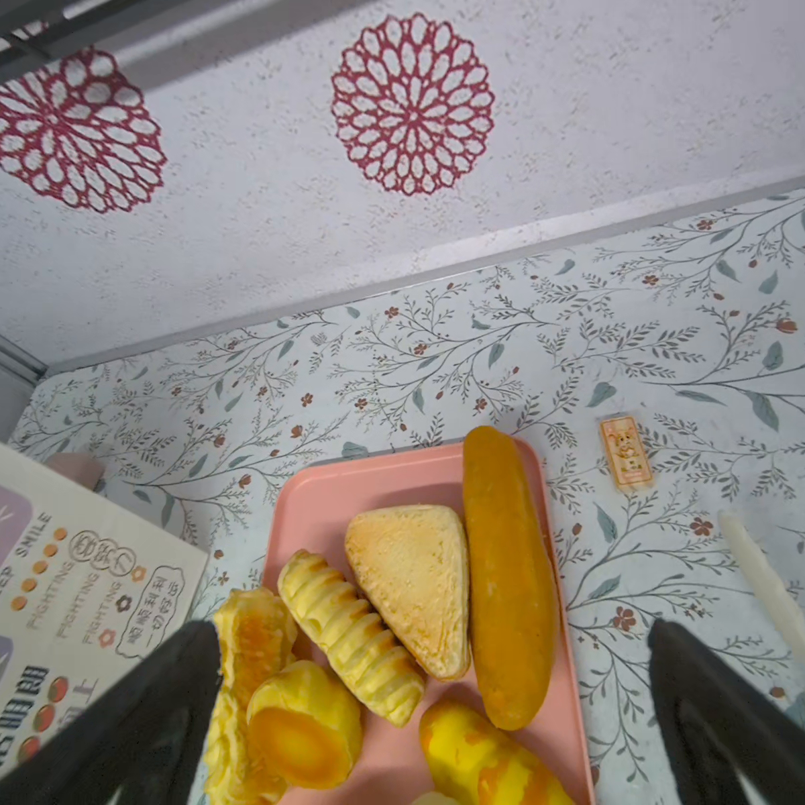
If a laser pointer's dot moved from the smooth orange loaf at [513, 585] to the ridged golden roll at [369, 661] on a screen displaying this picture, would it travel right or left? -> left
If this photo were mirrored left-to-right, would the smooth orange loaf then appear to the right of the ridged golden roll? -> no
